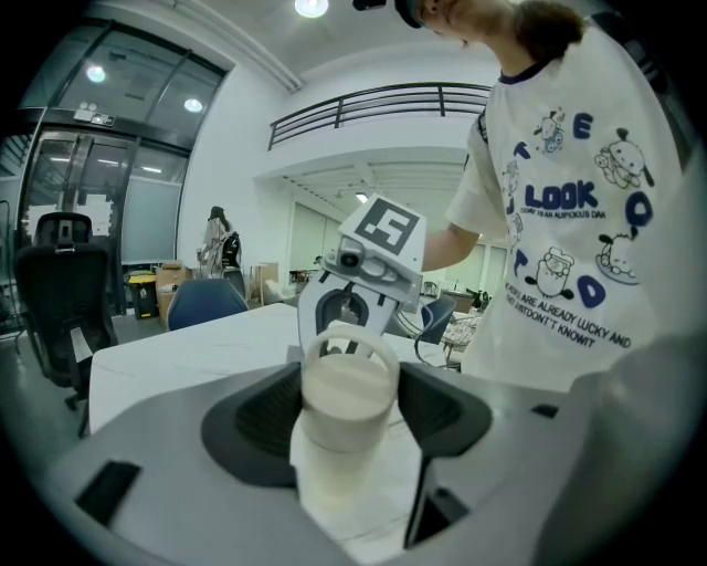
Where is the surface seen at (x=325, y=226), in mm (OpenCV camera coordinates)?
(-772, -1716, 4859)

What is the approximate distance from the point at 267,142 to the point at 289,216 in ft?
5.462

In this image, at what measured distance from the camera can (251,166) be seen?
2426mm

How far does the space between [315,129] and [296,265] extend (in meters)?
3.004

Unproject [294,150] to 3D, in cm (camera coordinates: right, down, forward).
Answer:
(-88.3, -206.7, 213.0)

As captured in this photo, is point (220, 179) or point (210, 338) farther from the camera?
point (220, 179)

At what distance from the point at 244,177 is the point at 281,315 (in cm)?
314.9

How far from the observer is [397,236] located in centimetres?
16.1

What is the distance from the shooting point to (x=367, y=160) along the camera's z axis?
197.0 cm

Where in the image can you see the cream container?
(345, 398)

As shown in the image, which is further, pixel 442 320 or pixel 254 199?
pixel 254 199

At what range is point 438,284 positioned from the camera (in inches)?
172.36

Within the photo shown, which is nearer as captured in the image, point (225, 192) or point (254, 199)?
point (225, 192)

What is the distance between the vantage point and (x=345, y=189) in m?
3.576

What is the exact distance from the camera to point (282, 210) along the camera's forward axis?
3.341 meters

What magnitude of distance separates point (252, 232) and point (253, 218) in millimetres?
277

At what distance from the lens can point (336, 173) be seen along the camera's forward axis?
2843 mm

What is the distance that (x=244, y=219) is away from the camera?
2616 mm
